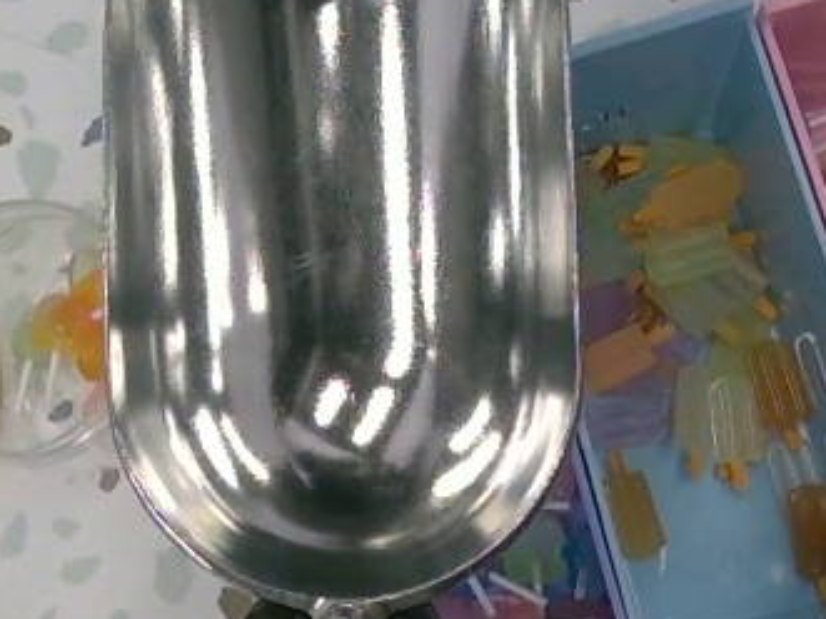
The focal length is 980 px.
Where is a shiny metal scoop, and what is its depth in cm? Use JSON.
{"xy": [345, 365], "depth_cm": 11.3}
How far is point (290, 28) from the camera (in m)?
0.115
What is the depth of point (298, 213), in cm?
11.5
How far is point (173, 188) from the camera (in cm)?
11.7
